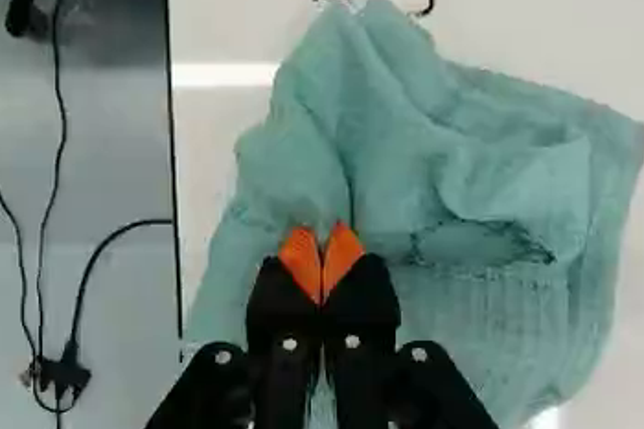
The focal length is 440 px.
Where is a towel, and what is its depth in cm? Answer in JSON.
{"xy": [455, 168], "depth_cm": 19.9}
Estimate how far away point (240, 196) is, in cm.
20.8
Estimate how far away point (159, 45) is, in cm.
98.1
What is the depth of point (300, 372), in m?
0.12
